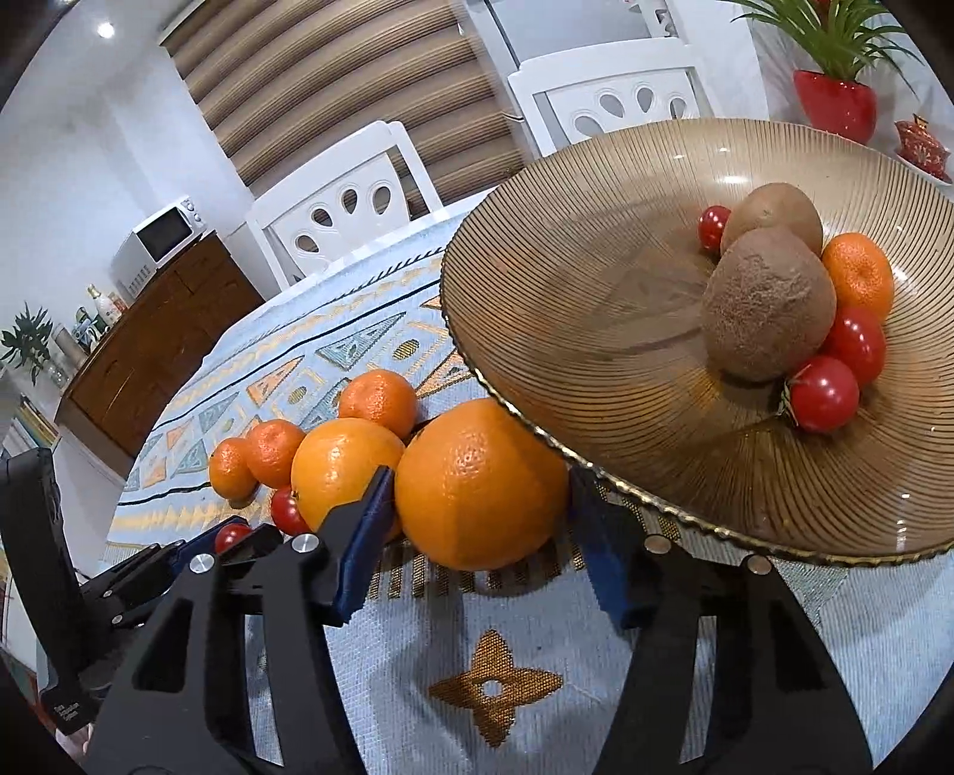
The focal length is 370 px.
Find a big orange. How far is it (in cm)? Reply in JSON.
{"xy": [478, 488], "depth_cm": 9.4}
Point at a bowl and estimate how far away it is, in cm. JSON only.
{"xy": [578, 273], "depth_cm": 19.1}
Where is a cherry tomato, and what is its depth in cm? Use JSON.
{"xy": [714, 219], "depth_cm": 16.5}
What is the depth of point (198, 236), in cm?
131.3
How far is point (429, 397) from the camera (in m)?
0.20
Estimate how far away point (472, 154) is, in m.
1.44
